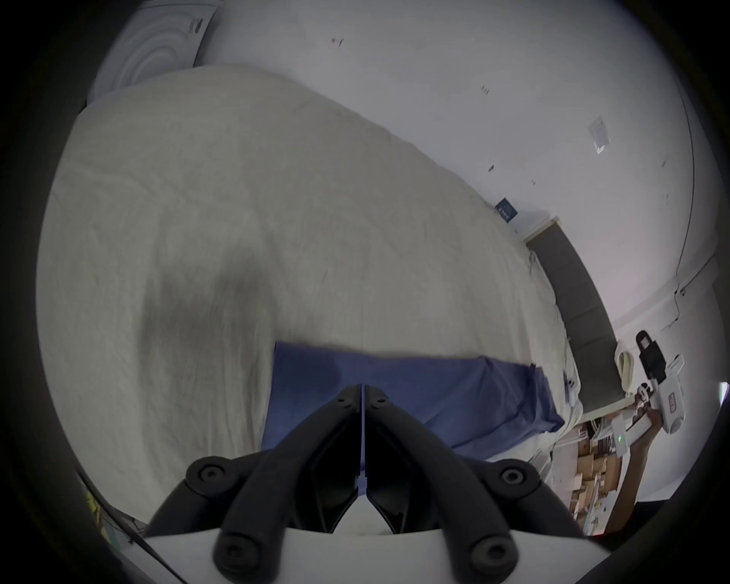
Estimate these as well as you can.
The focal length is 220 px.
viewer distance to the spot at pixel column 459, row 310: 35 cm
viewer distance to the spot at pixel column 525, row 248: 106 cm
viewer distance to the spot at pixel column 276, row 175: 25 cm
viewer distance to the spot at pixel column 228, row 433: 12 cm
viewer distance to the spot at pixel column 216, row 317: 15 cm
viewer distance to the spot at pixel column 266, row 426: 13 cm
